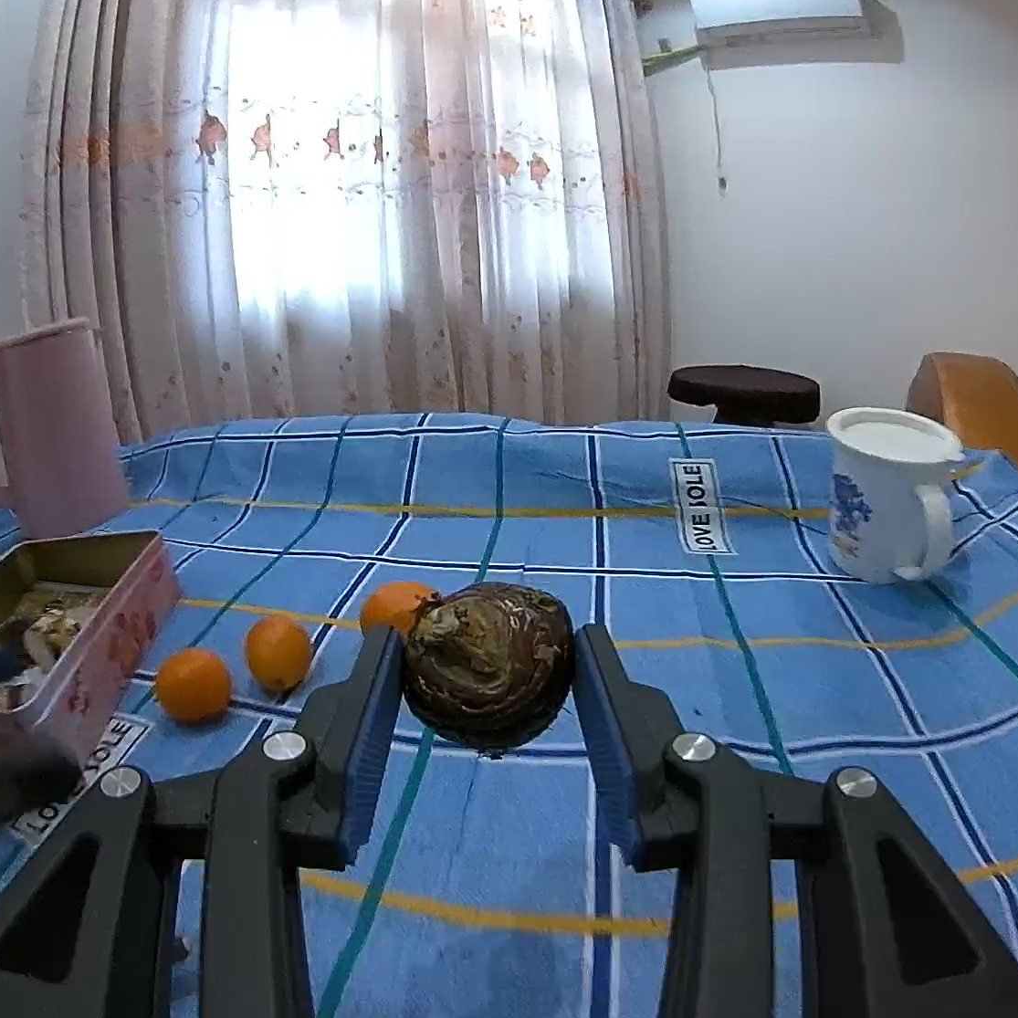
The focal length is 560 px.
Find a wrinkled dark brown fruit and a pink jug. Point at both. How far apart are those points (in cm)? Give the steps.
Wrinkled dark brown fruit: at (488, 666), depth ≈ 10.8 cm
Pink jug: at (38, 423), depth ≈ 42.8 cm
Gap in the image plane ≈ 45.7 cm
Depth gap = 42.8 - 10.8 = 32.0 cm
Straight-line distance = √(gap in the image plane² + depth gap²) = √(45.7² + 32.0²) = 55.8 cm
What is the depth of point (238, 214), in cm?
107.6
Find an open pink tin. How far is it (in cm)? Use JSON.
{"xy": [110, 624], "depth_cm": 25.2}
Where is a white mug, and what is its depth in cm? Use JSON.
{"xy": [886, 505], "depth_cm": 28.1}
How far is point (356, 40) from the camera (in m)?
1.136
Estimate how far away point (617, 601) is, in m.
0.318
